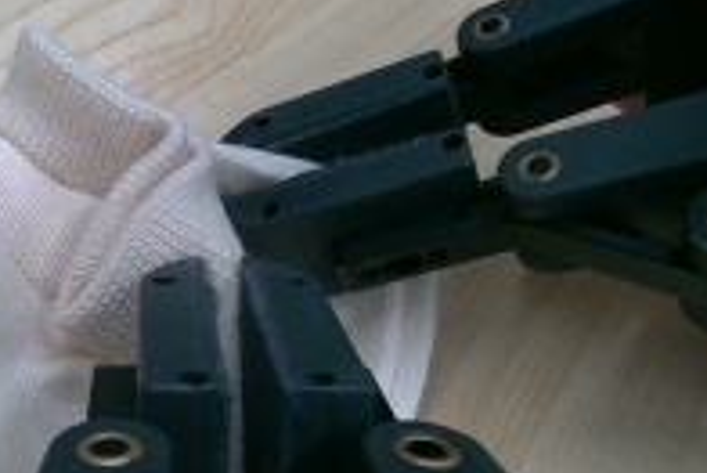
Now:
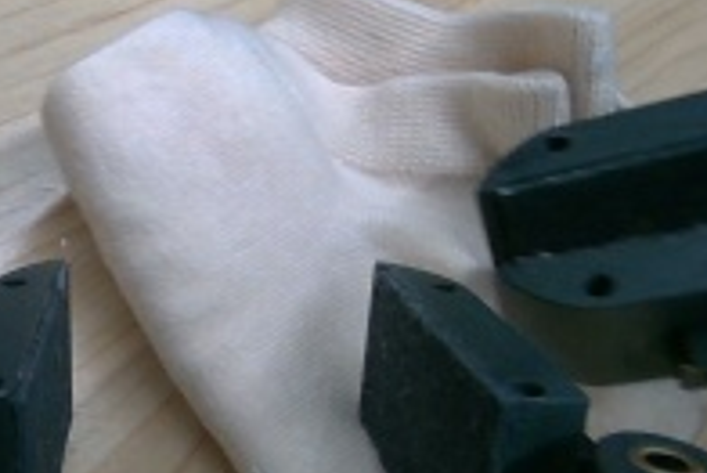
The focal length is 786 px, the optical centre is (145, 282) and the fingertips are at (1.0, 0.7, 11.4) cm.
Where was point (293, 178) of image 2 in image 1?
out of view
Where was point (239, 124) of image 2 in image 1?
out of view
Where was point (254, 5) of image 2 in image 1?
out of view
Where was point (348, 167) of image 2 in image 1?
[42, 308]
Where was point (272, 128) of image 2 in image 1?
out of view
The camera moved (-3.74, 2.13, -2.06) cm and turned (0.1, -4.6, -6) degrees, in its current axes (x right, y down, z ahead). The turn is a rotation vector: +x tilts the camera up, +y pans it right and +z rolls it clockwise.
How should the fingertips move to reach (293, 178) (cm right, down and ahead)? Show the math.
In image 1: out of view, so can't triangulate
Depth by eye ~ 10.6 cm
Right of the camera = (x - centre x) * depth / focal length = (293 - 145) * 10.6 / 786 = 2.0 cm
Down from the camera = (y - centre y) * depth / focal length = (178 - 282) * 10.6 / 786 = -1.4 cm
From the fingertips = (right, down, depth) - fingertips = (2.0, -1.4, 10.6) - (1.0, 0.7, 11.4) = (1.0, -2.1, -0.8) cm
Would closing now pinch that exact spot? no
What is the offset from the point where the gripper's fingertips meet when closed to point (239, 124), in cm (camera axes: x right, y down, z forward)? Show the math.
In image 1: out of view, so can't triangulate
Depth by eye ~ 10.4 cm
Right of the camera = (x - centre x) * depth / focal length = (239 - 145) * 10.4 / 786 = 1.2 cm
Down from the camera = (y - centre y) * depth / focal length = (124 - 282) * 10.4 / 786 = -2.1 cm
From the fingertips = (right, down, depth) - fingertips = (1.2, -2.1, 10.4) - (1.0, 0.7, 11.4) = (0.2, -2.8, -1.0) cm
Would closing now pinch that exact spot? no
